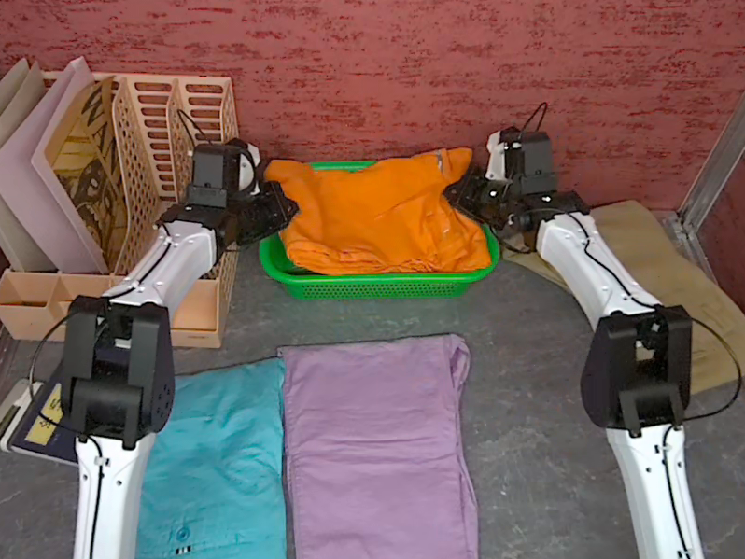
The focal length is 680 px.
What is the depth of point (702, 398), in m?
0.996
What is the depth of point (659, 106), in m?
1.100
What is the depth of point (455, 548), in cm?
84.0
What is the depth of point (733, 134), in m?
1.099
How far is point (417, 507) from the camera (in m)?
0.874
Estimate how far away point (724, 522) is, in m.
0.887
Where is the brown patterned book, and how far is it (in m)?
(82, 159), 0.998 m
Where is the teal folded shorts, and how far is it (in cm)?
(212, 552), 82.3 cm
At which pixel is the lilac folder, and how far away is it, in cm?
(59, 240), 97.5 cm
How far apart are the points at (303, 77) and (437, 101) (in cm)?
21.6
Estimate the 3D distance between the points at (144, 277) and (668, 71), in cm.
85.1
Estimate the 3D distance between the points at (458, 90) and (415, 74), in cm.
7.6
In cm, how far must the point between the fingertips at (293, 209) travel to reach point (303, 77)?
20.5
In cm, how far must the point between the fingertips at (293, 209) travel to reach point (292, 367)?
24.6
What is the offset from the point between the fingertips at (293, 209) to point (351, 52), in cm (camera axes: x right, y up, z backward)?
9.0, 23.0, 4.9
